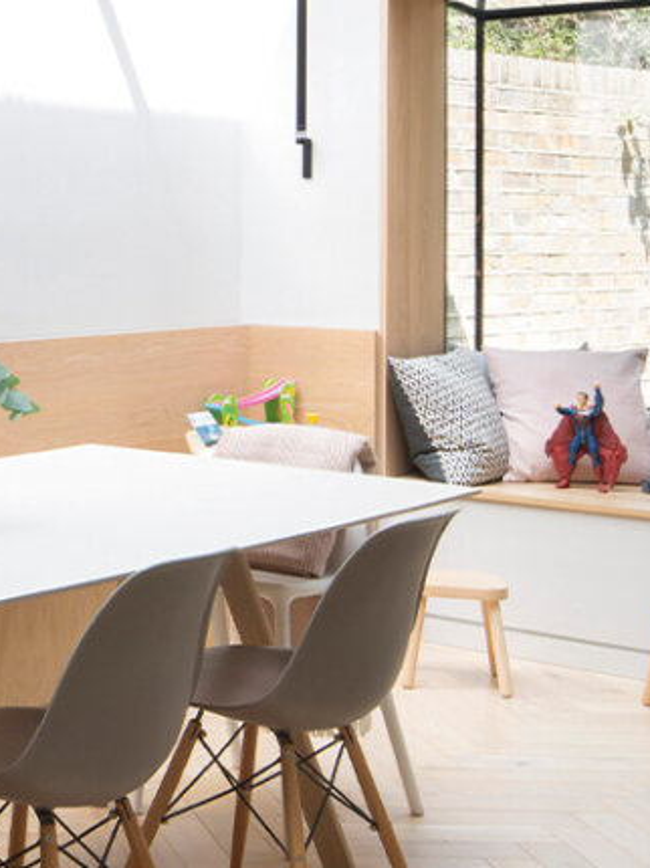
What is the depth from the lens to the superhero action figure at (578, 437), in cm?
521.5
